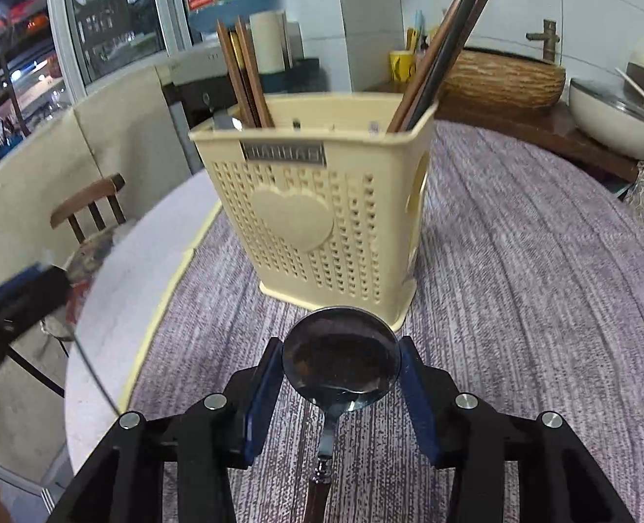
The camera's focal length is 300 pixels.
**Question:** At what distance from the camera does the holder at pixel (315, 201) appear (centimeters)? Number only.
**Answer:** 15.8

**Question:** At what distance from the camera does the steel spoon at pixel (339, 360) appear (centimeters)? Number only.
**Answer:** 10.9

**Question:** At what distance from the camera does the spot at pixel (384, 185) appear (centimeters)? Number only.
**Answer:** 13.1

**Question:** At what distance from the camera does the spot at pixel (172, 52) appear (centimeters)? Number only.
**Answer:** 75.0

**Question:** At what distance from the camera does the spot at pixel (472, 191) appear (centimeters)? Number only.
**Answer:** 34.0

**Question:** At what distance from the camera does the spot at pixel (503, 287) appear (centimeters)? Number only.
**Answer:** 23.1

